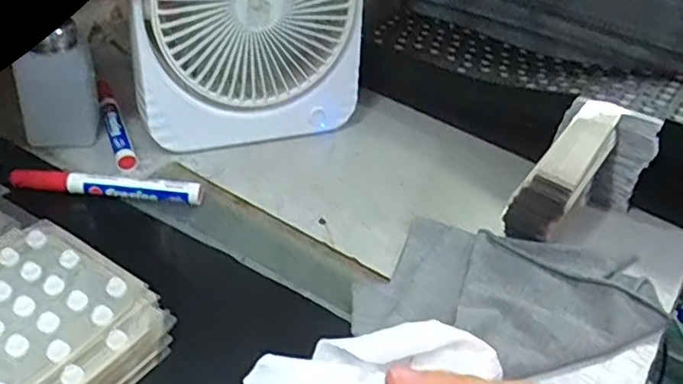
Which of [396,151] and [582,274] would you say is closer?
[582,274]

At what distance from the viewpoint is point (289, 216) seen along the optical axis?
47.9 cm

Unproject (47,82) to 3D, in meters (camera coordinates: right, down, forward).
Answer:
(-0.238, -0.088, 0.497)

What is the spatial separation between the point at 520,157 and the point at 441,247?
17.7cm

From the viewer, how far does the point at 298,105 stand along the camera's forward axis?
554 millimetres

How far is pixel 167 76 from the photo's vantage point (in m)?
0.49

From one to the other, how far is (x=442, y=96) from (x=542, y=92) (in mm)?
103

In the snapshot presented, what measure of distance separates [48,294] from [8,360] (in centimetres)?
4.5

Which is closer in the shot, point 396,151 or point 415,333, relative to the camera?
point 415,333

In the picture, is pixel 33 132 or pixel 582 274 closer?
pixel 582 274

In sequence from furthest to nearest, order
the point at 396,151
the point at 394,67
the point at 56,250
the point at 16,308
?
the point at 394,67
the point at 396,151
the point at 56,250
the point at 16,308

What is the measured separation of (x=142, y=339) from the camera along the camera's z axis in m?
0.34

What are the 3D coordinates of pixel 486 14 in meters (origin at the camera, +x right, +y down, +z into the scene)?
(0.177, -0.216, 0.748)

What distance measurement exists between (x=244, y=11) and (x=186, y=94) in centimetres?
8.3

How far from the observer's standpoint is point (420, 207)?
0.51 metres

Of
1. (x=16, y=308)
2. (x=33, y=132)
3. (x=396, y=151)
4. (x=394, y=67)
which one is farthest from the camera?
(x=394, y=67)

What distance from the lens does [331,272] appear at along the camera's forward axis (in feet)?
1.41

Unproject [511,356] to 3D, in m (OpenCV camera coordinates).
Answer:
(0.102, 0.098, 0.367)

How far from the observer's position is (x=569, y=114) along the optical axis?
1.678 feet

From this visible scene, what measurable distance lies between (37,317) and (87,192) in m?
0.16

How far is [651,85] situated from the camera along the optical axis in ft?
1.79

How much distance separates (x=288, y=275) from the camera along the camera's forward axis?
42.2cm

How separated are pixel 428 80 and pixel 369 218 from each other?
0.20 metres
